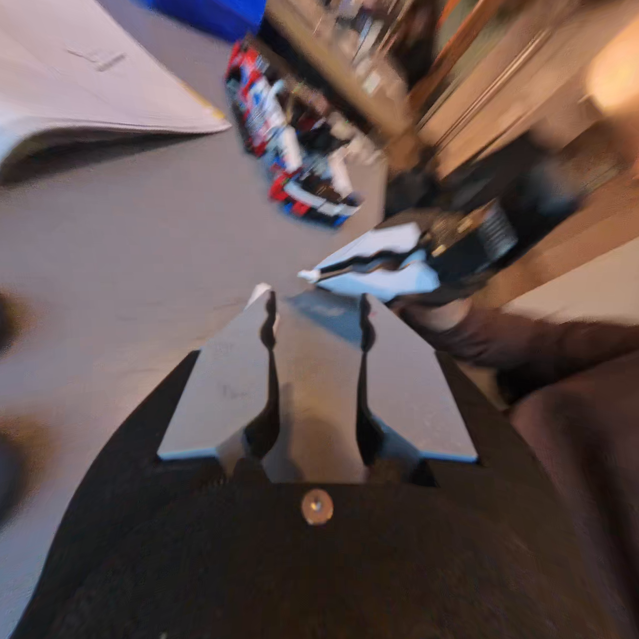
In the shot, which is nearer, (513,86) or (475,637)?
(475,637)

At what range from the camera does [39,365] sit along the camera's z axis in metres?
0.124

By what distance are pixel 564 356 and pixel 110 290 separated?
1.604 feet

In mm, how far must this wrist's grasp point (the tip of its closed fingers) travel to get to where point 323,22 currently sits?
823

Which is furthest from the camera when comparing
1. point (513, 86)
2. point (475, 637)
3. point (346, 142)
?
point (513, 86)

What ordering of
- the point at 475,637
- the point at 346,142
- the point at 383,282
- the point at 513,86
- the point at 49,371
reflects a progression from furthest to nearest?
the point at 513,86
the point at 346,142
the point at 383,282
the point at 49,371
the point at 475,637

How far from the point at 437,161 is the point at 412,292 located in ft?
18.790

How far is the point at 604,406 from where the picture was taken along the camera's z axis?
0.235 metres

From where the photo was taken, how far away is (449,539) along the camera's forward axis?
0.046 m

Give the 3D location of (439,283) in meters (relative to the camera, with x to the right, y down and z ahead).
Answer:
(0.104, -0.031, 0.233)

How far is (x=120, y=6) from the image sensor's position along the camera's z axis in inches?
12.78

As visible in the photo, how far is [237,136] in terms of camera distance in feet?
1.077

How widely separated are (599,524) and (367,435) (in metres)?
0.240

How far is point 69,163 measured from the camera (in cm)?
18.3

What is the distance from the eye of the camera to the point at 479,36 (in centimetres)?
457.2

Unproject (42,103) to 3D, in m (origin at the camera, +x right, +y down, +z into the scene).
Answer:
(-0.170, -0.133, 0.165)

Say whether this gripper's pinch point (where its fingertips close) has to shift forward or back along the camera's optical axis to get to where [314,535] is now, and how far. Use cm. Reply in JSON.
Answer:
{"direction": "back", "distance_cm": 10.6}

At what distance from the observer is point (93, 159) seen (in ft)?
0.642

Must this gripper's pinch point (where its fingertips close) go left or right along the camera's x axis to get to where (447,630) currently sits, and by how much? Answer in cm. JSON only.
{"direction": "right", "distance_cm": 1.8}

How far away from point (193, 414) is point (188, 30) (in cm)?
59.2

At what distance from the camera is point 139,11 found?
34.5 cm

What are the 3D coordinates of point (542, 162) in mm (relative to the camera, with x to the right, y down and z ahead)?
(144, -101, 173)

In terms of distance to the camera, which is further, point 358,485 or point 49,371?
point 49,371

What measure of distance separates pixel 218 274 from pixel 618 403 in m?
0.352

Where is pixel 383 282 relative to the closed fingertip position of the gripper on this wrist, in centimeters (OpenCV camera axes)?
(5.3, -1.6, 6.9)

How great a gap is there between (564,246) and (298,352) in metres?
4.881

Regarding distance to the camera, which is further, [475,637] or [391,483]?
[391,483]
